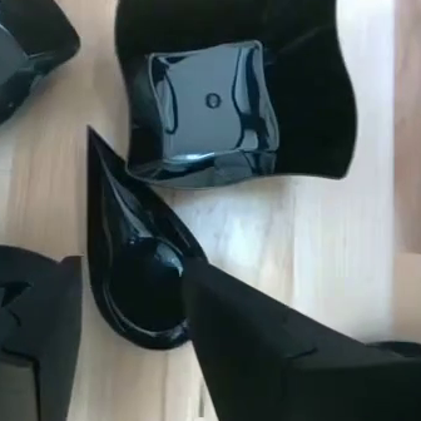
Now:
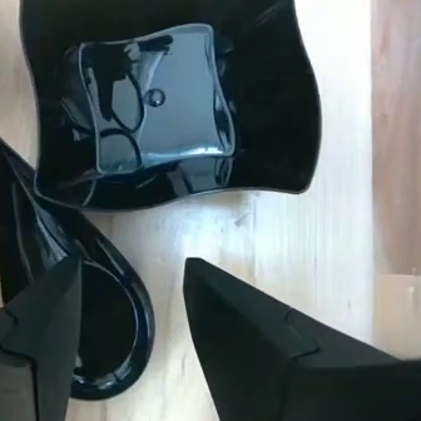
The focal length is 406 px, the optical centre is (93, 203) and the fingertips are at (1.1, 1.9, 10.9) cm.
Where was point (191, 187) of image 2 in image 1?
[246, 172]
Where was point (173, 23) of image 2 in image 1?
[230, 39]
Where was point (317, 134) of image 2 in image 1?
[354, 130]
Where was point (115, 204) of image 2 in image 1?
[185, 183]
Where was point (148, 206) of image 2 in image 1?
[208, 185]
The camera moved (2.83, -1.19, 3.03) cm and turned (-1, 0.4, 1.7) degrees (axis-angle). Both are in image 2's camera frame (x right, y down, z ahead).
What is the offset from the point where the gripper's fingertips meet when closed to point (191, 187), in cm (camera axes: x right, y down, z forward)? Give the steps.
Same point in image 1: (246, 172)
Lens distortion: small
With the camera's turn undone = (246, 172) rotated by (1, -0.4, -1.7) degrees = (242, 160)
Shift in x = 242 − 191 = 51 px
Pixels from centre = 242 − 93 = 149 px
Depth = (focal length × move right − pixels from centre × move ahead) ÷ shift = (406 × 2.83 − 149 × 3.03) ÷ 51 = (1148.98 − 451.47) ÷ 51 = 697.51 ÷ 51 = 13.7 cm
Right of the camera = (x − centre x) × depth ÷ focal length = (191 − 93) × 13.7 ÷ 406 = 3.3 cm
Down from the camera = (y − centre y) × depth ÷ focal length = (187 − 203) × 13.7 ÷ 406 = -0.5 cm
Offset = (right, down, depth) − fingertips = (3.3, -0.5, 13.7) − (1.1, 1.9, 10.9) = (2.2, -2.4, 2.8) cm
Between the fingers? no
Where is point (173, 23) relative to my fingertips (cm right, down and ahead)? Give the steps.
Same point in image 1: (230, 39)
Lens distortion: small
With the camera's turn undone = (230, 39) rotated by (1, -0.4, -1.7) degrees = (223, 27)
Shift in x = 223 − 173 = 50 px
Pixels from centre = 223 − 93 = 130 px
Depth = (focal length × move right − pixels from centre × move ahead) ÷ shift = (406 × 2.83 − 130 × 3.03) ÷ 50 = (1148.98 − 393.9) ÷ 50 = 755.08 ÷ 50 = 15.1 cm
Right of the camera = (x − centre x) × depth ÷ focal length = (173 − 93) × 15.1 ÷ 406 = 3.0 cm
Down from the camera = (y − centre y) × depth ÷ focal length = (23 − 203) × 15.1 ÷ 406 = -6.7 cm
Offset = (right, down, depth) − fingertips = (3.0, -6.7, 15.1) − (1.1, 1.9, 10.9) = (1.9, -8.6, 4.2) cm
Between the fingers? no
